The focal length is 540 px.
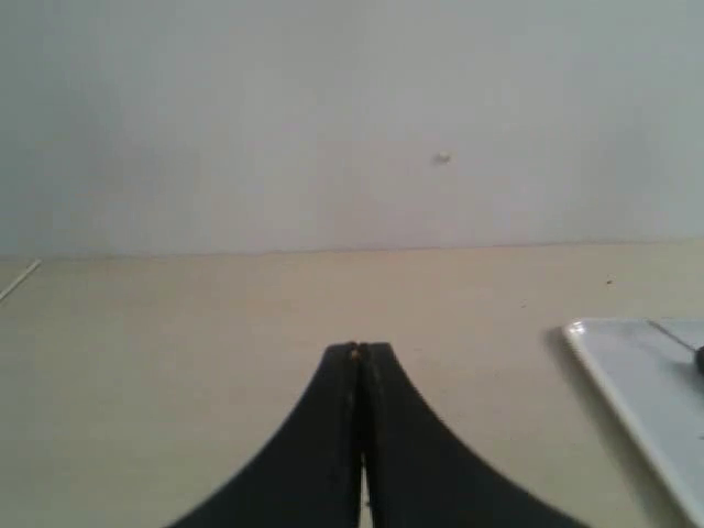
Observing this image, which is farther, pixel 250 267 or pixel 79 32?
pixel 250 267

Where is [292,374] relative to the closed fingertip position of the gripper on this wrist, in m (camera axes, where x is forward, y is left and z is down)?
(0.356, 0.053, 0.087)

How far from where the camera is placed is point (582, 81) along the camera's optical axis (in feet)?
2.09

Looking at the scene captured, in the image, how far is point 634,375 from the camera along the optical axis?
18.24 inches

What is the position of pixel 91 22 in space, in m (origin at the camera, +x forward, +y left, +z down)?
(0.579, 0.273, -0.229)

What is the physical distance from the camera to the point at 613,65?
0.63 m

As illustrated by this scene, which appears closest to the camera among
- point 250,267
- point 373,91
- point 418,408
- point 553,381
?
point 418,408

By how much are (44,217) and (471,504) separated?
2.398 feet

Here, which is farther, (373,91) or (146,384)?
(373,91)

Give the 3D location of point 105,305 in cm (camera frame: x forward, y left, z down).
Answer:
(59.7, 26.8, 7.2)

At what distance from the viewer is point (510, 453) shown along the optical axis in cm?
38.7

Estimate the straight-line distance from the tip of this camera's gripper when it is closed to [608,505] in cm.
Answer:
31.0

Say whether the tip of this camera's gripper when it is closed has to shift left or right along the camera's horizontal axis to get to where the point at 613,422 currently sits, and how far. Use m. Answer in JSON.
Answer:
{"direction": "right", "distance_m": 0.197}

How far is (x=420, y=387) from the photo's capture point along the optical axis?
45.6cm

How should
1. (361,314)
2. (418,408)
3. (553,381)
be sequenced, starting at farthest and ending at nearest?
(361,314), (553,381), (418,408)

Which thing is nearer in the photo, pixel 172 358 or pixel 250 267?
pixel 172 358

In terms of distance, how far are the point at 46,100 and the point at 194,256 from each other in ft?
0.81

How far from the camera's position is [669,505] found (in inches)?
13.54

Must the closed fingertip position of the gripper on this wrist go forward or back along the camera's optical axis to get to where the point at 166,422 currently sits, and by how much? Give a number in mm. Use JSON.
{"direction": "forward", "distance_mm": 305}

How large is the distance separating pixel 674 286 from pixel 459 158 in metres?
0.28

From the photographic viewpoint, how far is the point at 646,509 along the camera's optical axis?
0.34 meters

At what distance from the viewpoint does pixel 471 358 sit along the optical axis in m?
0.49

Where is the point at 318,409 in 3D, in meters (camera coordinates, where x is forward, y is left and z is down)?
(0.087, 0.005, 0.027)

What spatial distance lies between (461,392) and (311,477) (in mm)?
406

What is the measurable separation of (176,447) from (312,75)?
41.0 centimetres

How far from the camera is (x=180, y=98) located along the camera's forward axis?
619 millimetres

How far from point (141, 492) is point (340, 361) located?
0.33 m
